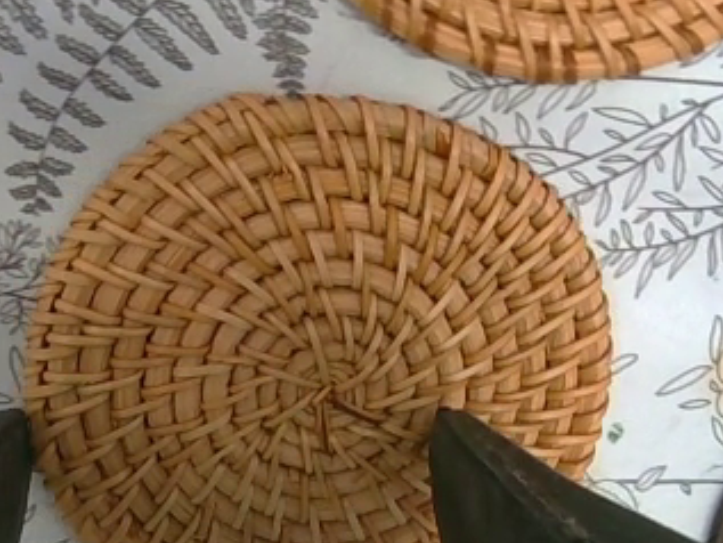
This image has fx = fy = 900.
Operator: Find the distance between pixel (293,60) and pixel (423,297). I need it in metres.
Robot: roughly 0.043 metres
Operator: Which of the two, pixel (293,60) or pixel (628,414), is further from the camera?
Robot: pixel (628,414)
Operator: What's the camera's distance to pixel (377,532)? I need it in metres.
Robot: roughly 0.156 metres
